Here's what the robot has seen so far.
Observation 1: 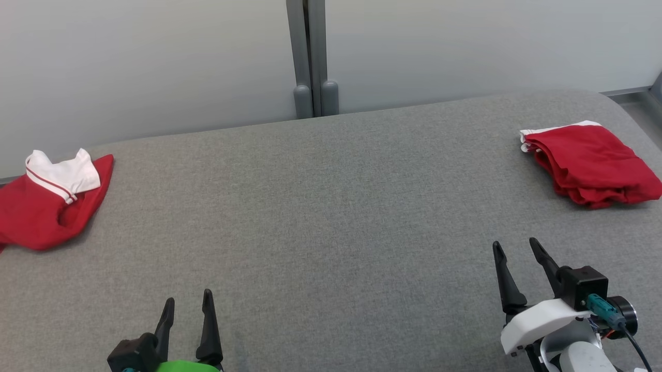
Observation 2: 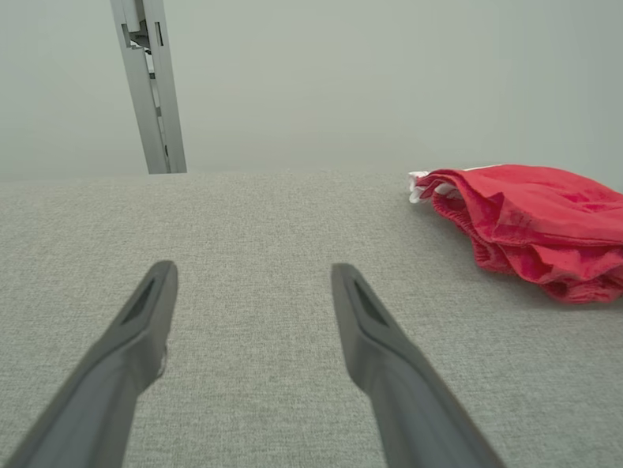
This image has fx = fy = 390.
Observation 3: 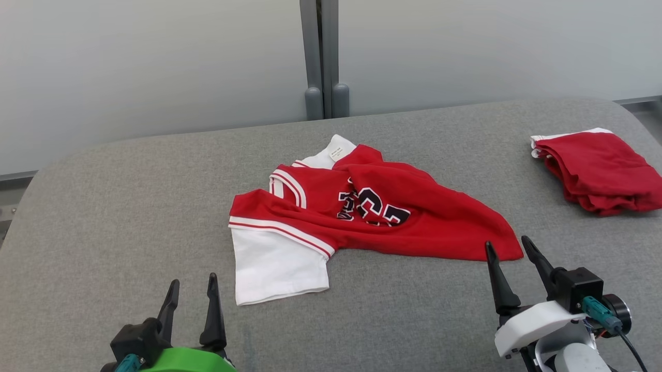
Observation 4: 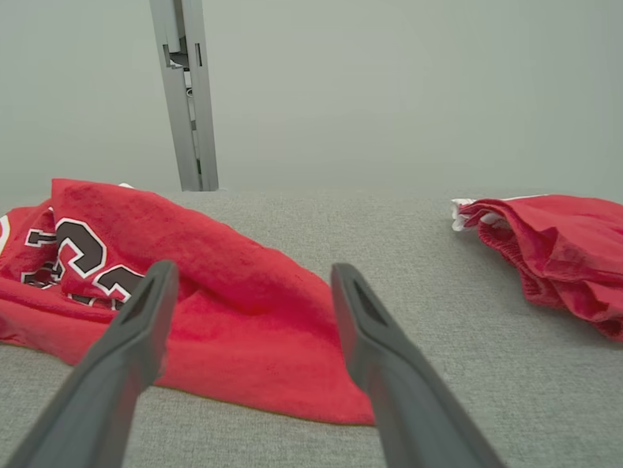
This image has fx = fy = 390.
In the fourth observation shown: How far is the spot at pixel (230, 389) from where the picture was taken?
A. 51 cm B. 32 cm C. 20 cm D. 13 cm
C

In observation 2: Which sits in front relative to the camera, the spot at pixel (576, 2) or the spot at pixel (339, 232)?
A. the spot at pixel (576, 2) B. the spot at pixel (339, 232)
B

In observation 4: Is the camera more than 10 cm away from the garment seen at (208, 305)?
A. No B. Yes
B

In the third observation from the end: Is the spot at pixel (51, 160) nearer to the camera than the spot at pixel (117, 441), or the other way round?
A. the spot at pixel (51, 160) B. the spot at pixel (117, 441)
B

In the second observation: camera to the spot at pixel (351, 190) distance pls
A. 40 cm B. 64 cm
A

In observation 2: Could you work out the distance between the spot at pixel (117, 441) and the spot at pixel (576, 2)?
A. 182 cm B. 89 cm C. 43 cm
B

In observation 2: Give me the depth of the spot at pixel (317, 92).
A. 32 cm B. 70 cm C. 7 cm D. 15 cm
B

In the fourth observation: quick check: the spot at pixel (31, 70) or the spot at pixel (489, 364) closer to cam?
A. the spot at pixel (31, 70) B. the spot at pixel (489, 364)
B

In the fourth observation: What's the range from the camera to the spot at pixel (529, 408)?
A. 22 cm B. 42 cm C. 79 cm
A

